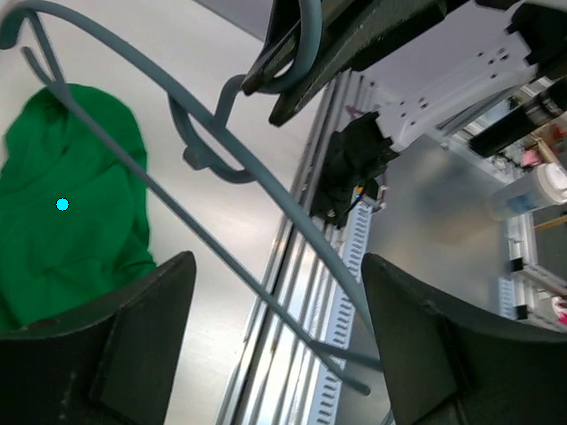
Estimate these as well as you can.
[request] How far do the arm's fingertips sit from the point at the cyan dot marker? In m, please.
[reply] The point at the cyan dot marker is located 0.359 m from the end effector's fingertips.
